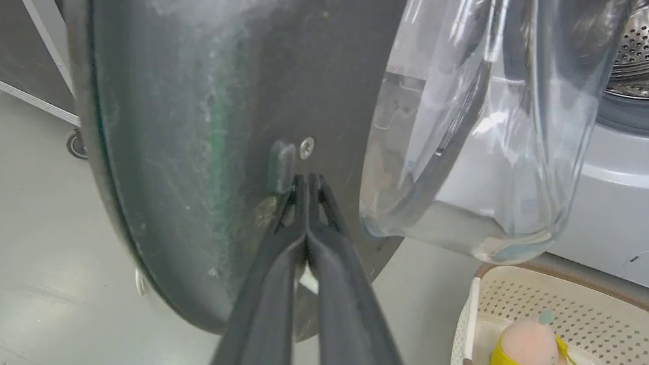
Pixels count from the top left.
the spot at x=60, y=126 vs the spot at x=57, y=337 nearer: The spot at x=57, y=337
depth of the spot at x=629, y=232: 53.4 centimetres
the spot at x=38, y=335 z distance from camera: 56.2 centimetres
